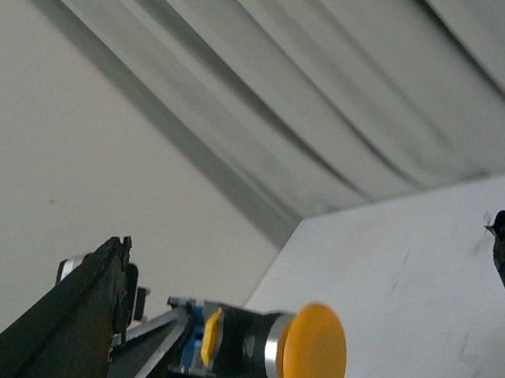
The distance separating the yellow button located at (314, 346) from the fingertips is 8.5 centimeters.
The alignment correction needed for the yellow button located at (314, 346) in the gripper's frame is 1.3 centimeters to the right and 7.9 centimeters down.
